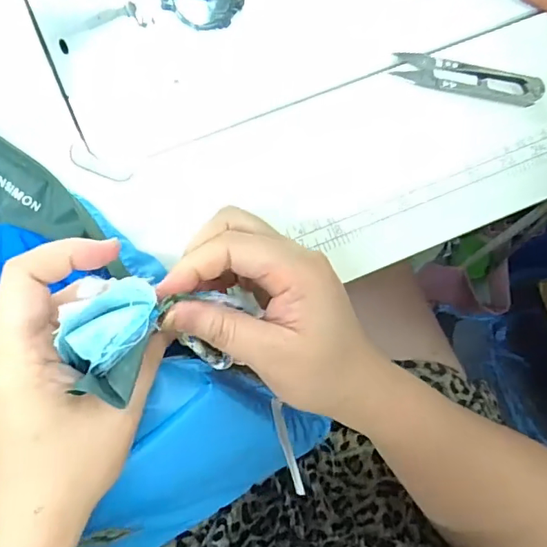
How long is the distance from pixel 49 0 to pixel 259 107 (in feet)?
0.487

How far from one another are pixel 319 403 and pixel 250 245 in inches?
3.17

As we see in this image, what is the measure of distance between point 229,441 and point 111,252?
0.148 meters

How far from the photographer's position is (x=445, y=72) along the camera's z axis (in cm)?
34.6

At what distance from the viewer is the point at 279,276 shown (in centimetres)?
22.1

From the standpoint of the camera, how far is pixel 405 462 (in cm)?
29.3

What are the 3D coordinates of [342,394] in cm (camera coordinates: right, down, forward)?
(3.2, 5.6, 23.4)

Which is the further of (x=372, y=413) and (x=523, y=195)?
(x=523, y=195)

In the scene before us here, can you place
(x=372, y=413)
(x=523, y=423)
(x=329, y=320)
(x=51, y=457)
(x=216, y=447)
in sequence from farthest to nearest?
(x=523, y=423), (x=216, y=447), (x=372, y=413), (x=329, y=320), (x=51, y=457)

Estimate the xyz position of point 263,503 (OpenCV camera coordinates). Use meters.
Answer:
(-0.009, 0.196, 0.426)

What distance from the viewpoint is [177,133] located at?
0.321 m

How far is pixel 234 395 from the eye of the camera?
10.96 inches

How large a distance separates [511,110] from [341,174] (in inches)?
5.13

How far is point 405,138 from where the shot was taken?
13.30 inches

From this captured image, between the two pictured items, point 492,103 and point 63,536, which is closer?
point 63,536

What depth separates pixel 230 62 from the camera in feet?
1.087

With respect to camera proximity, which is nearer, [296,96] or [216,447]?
[216,447]

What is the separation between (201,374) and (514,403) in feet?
2.157

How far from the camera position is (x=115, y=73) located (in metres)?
0.318

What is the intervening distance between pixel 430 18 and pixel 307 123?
119 mm

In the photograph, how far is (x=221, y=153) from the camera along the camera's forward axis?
323 millimetres

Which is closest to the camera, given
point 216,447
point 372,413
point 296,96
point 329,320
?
point 329,320

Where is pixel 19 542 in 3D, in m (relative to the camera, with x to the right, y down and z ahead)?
(-0.103, 0.109, 0.200)
